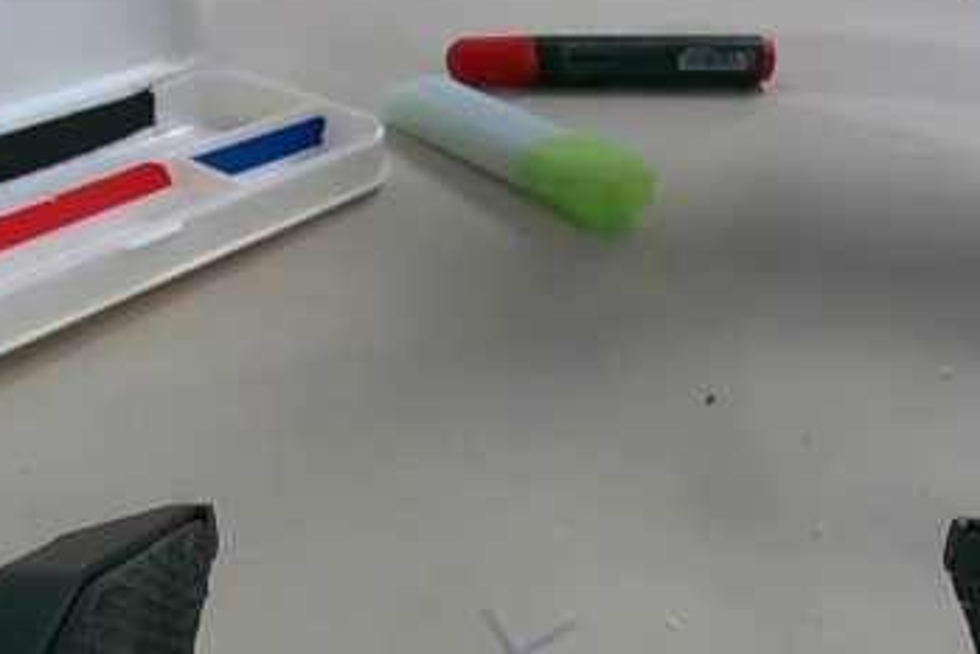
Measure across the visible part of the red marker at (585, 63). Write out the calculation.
Actual span ≈ 12.8 cm
Edges: (447, 63), (773, 63)
Span in pixels = 773 - 447 = 326 px
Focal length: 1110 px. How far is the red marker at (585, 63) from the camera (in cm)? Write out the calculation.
Depth = focal length * actual span / span in pixels = 1110 * 12.8 / 326 = 43.6 cm
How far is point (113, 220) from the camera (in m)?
0.323
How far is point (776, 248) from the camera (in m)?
0.323
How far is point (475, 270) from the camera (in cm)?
30.6
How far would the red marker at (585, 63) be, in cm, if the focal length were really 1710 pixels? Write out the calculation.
Depth = focal length * actual span / span in pixels = 1710 * 12.8 / 326 = 67.1 cm
